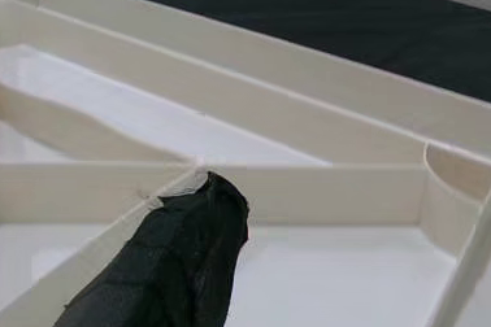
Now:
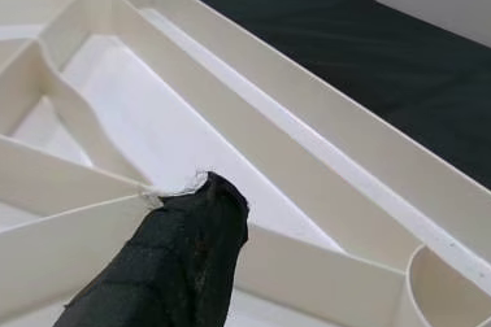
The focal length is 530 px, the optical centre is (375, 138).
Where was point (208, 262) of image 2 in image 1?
on the gripper
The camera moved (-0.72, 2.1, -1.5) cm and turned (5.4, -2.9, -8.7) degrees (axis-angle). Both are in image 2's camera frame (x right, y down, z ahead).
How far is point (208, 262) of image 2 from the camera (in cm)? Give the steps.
Match in image 1: it moves with the camera, so can't triangulate
Depth by eye ≈ 8.2 cm
